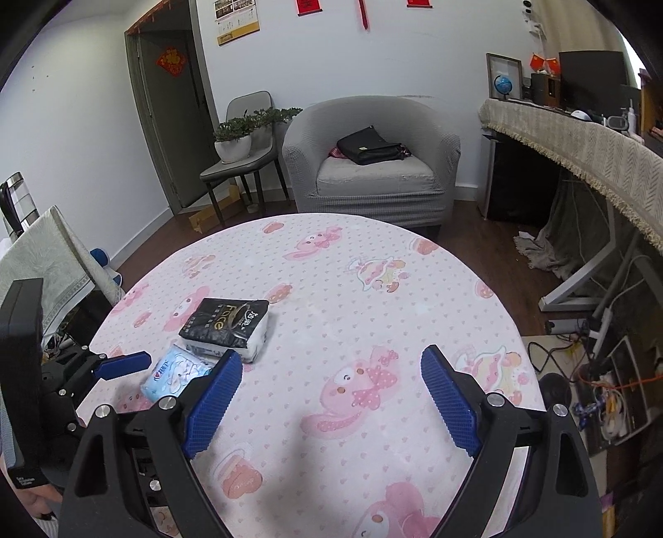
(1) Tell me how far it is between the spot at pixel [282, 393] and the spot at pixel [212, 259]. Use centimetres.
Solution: Around 22.7 cm, point to point.
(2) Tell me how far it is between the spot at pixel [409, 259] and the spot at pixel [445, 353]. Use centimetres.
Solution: Around 11.9 cm, point to point.
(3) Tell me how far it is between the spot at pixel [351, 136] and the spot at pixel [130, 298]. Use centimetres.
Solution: Around 126.7 cm, point to point.
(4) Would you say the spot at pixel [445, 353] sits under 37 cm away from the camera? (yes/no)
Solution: Yes.
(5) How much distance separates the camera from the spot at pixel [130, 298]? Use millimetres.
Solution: I'd estimate 288 mm.
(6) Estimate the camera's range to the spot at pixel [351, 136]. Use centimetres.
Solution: Roughly 119.7 cm.
